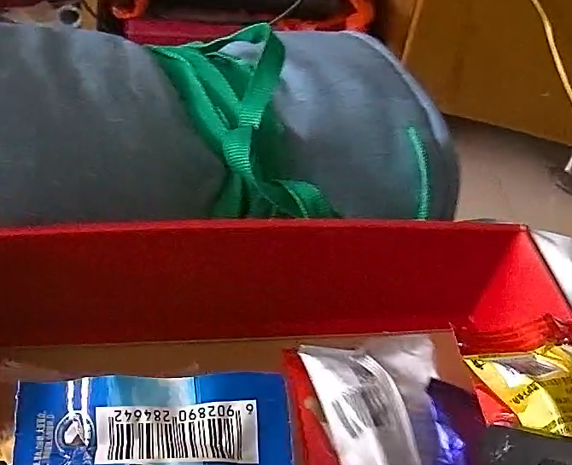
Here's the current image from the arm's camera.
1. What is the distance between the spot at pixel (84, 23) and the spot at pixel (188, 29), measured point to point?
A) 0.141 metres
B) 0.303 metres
A) 0.141 metres
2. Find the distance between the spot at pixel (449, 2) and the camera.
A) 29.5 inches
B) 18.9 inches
A) 29.5 inches
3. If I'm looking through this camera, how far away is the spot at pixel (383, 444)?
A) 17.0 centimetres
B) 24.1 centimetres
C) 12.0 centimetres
B) 24.1 centimetres
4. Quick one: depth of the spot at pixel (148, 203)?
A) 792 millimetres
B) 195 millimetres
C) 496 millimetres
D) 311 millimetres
D) 311 millimetres
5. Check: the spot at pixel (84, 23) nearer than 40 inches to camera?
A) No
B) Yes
B) Yes
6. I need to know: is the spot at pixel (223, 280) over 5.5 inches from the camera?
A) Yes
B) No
A) Yes
